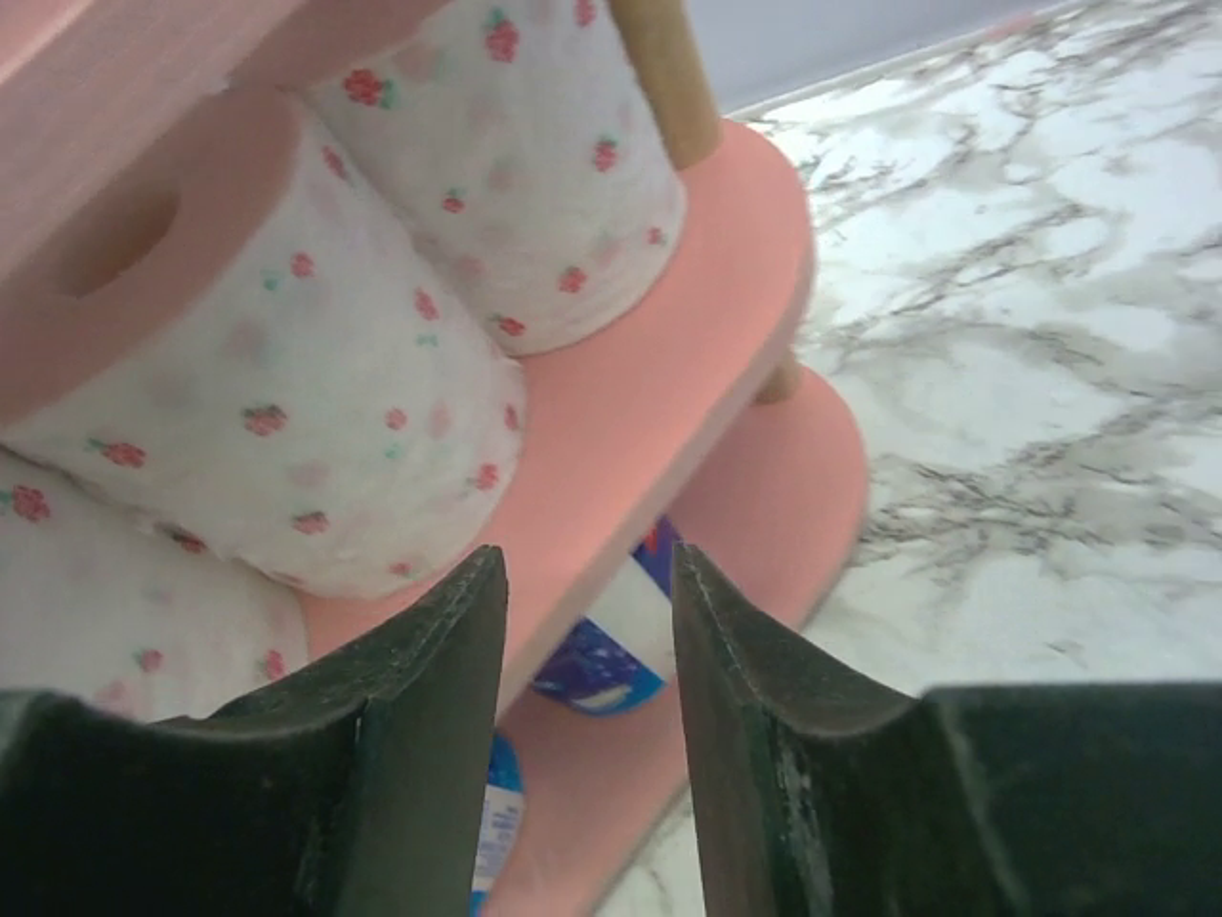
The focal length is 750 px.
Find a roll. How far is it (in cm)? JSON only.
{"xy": [235, 352], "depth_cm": 16.3}
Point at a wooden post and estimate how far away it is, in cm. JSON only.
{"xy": [655, 27], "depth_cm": 24.7}
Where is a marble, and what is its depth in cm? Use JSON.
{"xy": [1016, 182], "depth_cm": 47.3}
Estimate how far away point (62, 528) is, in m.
0.176
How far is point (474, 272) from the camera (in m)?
0.234
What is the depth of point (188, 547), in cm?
21.1
